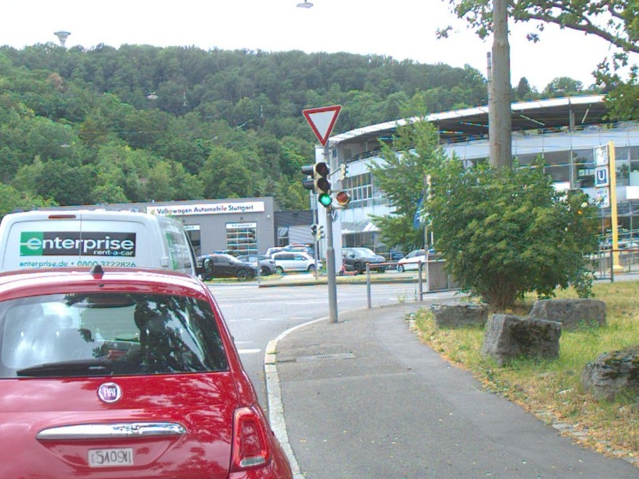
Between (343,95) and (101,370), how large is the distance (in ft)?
46.5

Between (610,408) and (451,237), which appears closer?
(610,408)

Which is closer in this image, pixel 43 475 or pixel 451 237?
pixel 43 475

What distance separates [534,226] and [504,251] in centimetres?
66

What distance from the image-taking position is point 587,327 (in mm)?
14880

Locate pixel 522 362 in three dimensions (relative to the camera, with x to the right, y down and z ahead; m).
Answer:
(2.17, 1.26, 11.02)

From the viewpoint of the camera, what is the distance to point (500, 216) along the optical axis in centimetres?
1790

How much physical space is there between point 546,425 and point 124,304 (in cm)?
512

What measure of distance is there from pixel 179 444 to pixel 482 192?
50.3ft

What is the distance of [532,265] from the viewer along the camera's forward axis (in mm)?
17869

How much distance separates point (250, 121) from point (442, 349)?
23149mm

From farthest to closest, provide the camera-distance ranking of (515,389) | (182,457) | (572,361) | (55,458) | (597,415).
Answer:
(572,361) > (515,389) > (597,415) > (182,457) > (55,458)

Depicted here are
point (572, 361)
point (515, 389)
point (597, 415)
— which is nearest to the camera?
point (597, 415)

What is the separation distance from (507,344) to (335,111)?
9.45 metres

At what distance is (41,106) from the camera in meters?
34.5

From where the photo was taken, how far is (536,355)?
11.2 m

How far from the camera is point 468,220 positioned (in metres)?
18.5

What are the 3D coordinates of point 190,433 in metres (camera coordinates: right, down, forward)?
(-0.51, 0.73, 3.99)

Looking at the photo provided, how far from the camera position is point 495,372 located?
426 inches

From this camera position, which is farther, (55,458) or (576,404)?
(576,404)

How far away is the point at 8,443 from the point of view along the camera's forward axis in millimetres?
3845

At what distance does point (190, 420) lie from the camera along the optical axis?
13.3 ft

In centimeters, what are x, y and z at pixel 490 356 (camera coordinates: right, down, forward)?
(191, 124, 1148)
